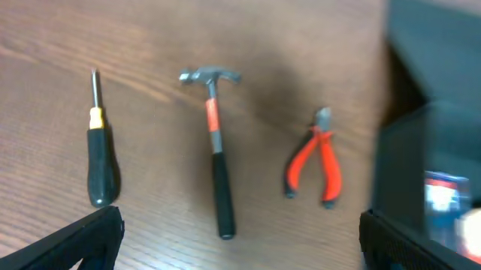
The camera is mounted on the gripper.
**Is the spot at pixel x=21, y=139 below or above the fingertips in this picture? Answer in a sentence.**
The spot at pixel x=21, y=139 appears above the fingertips in the picture.

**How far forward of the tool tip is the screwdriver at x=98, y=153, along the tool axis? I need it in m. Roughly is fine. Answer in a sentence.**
Measured along the approach axis, the fingertips are short of the screwdriver at x=98, y=153 by 0.13 metres.

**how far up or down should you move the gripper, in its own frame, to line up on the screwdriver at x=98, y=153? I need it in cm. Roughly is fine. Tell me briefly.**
Move 5 centimetres down.

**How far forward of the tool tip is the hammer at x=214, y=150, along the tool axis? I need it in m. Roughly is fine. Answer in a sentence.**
Measured along the approach axis, the fingertips are short of the hammer at x=214, y=150 by 0.15 metres.

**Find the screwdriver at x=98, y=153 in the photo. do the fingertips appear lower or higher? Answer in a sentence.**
The fingertips are lower in the photo.

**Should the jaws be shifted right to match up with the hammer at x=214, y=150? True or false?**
False.

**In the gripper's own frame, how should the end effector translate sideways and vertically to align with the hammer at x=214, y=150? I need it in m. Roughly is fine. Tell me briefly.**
Go 0.03 metres to the left and 0.05 metres down.

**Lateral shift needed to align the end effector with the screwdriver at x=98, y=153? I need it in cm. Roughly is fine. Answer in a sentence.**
To be in line with the screwdriver at x=98, y=153, the fingertips should slide 14 centimetres to the left.

